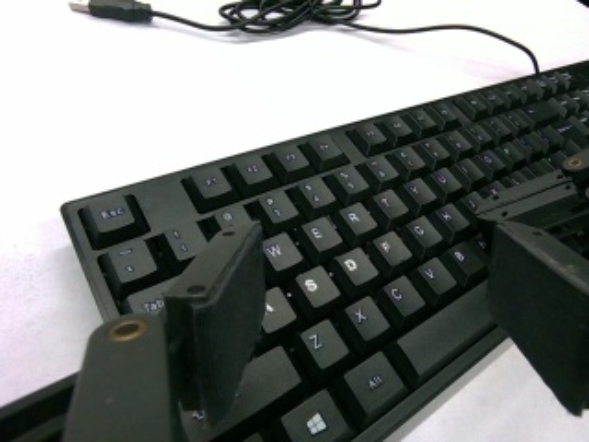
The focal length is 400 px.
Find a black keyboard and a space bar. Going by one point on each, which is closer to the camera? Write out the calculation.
Black keyboard: at (363, 194), depth ≈ 17.8 cm
Space bar: at (438, 339), depth ≈ 14.6 cm
Depths: 14.6 < 17.8
Closer to the camera: space bar
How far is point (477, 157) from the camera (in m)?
0.21
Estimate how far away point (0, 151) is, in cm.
16.9
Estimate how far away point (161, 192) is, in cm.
15.4
